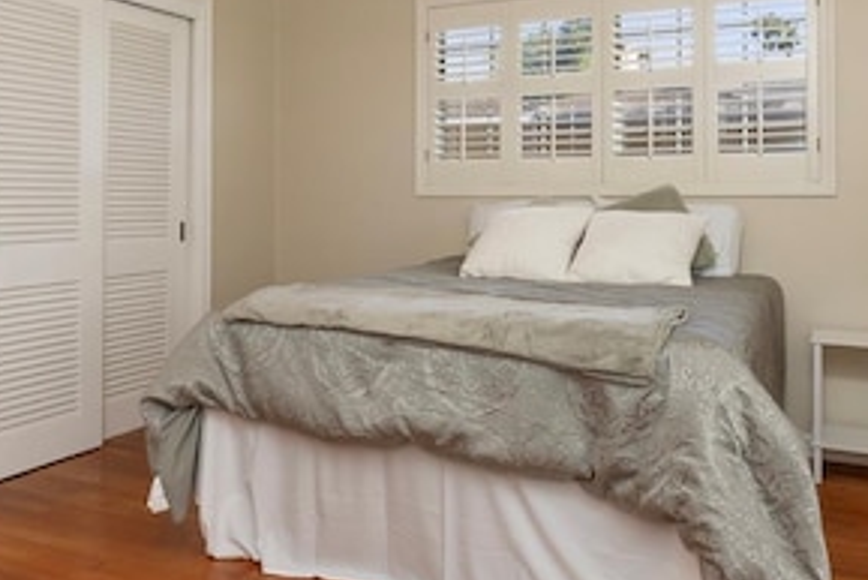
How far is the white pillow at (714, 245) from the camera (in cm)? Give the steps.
Endpoints: (716, 202), (716, 277)
True size ≈ 31.6 cm
Apparent size = 277 - 202 = 75 px
Focal length ≈ 800 px
Distance from the camera = focal length × true size / apparent size = 800 × 31.6 / 75 = 337.1 cm
